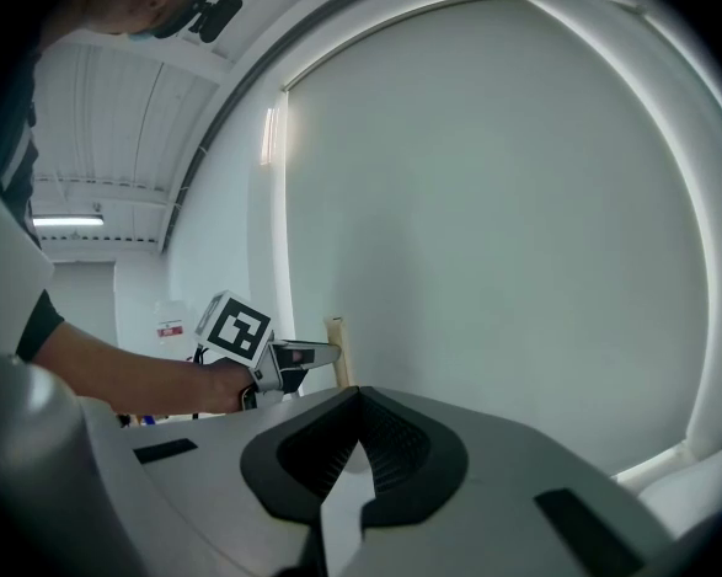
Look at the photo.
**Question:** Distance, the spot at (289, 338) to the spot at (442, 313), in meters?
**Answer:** About 0.545 meters apart.

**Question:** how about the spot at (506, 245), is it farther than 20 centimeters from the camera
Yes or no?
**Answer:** Yes

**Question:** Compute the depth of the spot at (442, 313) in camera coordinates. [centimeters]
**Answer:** Maybe 42.4 centimeters.

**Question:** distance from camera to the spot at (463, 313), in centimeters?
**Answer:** 39.9 centimeters.

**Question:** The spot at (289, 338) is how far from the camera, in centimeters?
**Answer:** It's about 67.1 centimeters away.

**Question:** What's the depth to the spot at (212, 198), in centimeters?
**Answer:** 92.0 centimeters from the camera.

